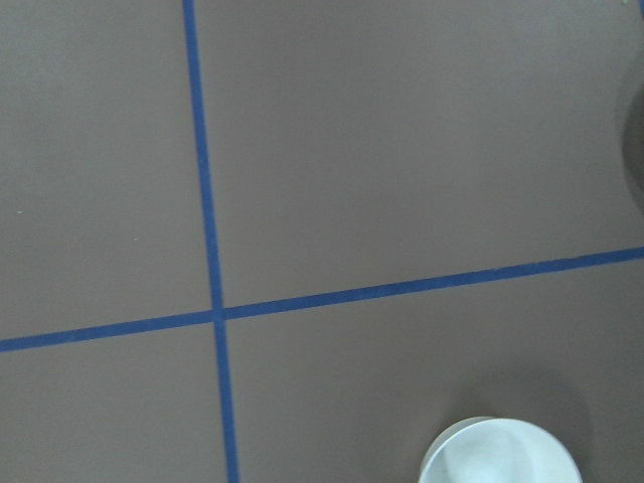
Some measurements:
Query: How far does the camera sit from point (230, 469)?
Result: 38.6 cm, roughly.
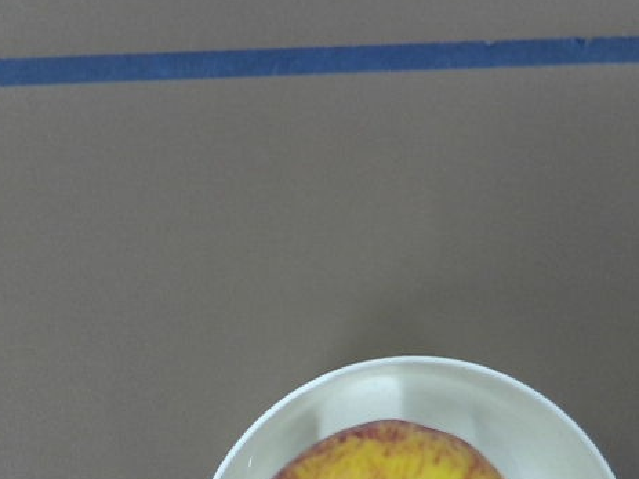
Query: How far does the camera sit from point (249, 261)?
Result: 22.5 cm, roughly.
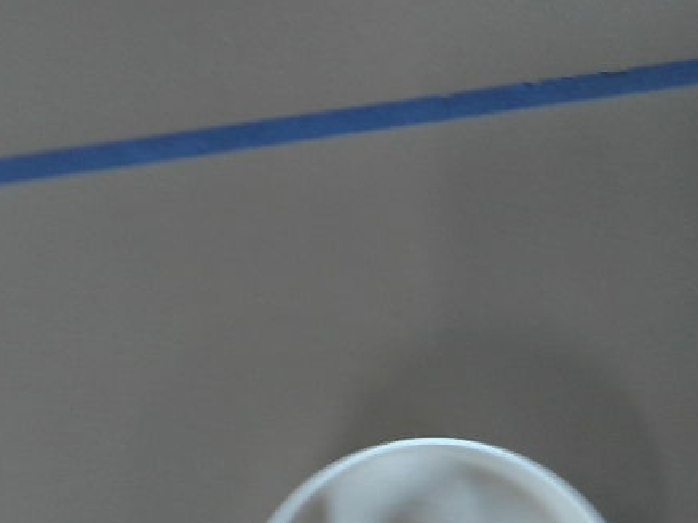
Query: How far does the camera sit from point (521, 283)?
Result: 26.2 cm, roughly.
